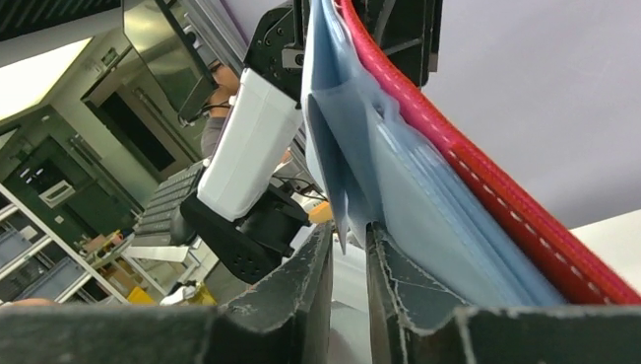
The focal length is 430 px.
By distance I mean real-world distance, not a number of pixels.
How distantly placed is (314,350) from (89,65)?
226.57 inches

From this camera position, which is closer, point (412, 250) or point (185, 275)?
point (412, 250)

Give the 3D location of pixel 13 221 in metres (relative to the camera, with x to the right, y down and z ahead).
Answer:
(-2.154, 0.277, 3.154)

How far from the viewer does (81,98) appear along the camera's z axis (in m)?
5.06

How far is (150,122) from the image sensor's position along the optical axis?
5336 millimetres

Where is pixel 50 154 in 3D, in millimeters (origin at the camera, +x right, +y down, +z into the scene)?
(-2967, -306, 4918)

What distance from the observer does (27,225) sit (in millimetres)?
3194

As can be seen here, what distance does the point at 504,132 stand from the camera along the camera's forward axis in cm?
63.4

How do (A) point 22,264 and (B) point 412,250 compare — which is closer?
(B) point 412,250

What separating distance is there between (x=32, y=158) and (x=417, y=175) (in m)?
5.66

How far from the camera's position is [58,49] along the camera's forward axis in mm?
4191

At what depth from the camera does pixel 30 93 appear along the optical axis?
469.8cm

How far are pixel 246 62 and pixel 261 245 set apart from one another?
20.2 cm

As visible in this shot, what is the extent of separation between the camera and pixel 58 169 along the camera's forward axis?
4.93 metres

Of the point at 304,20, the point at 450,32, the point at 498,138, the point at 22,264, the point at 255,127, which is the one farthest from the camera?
the point at 22,264

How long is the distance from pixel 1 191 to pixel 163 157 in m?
2.33

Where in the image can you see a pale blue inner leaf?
(402,180)

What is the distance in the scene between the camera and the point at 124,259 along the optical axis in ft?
14.67
